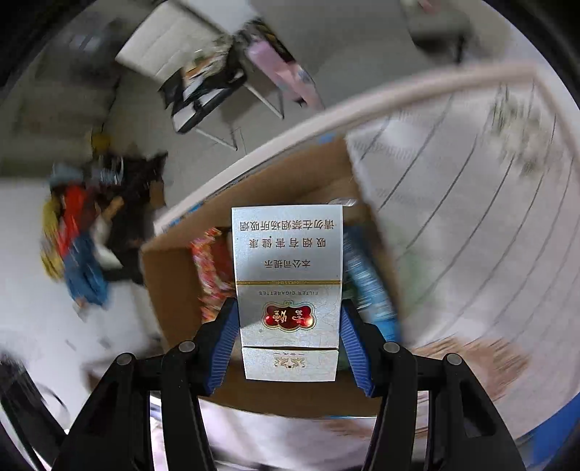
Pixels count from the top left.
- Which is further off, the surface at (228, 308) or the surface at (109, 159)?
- the surface at (109, 159)
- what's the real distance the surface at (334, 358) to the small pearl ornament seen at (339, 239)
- small pearl ornament not visible
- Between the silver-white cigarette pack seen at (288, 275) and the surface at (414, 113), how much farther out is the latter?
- 0.115 m
